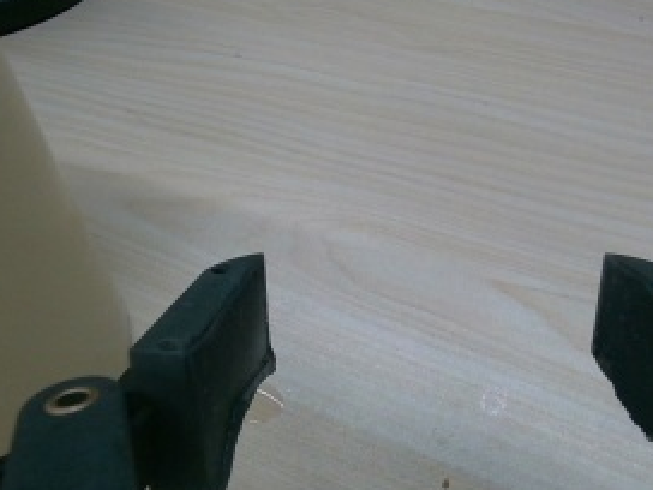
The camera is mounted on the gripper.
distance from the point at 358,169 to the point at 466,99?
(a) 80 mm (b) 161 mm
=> a
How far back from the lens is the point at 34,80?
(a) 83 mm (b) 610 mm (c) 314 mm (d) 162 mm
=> c
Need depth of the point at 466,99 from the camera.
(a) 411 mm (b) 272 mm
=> b
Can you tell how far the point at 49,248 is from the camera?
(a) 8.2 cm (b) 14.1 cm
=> b
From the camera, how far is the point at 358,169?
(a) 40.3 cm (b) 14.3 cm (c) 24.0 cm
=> c
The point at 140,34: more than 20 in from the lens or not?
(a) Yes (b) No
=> b
